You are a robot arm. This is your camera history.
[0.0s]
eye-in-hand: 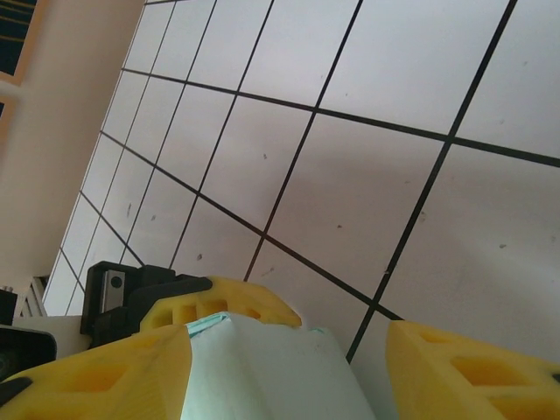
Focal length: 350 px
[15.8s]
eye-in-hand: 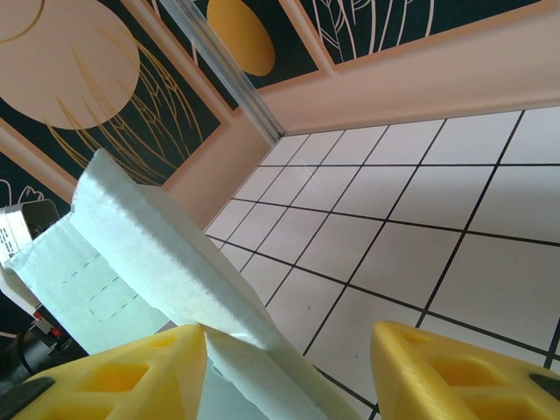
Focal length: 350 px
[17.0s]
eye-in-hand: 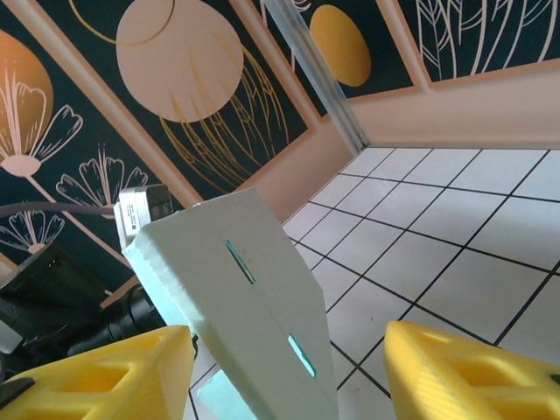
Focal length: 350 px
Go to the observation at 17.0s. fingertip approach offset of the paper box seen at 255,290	6.4 centimeters.
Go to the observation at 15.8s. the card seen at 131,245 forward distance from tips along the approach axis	0.8 centimeters.
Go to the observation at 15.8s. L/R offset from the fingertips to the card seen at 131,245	Left by 4.1 centimeters.
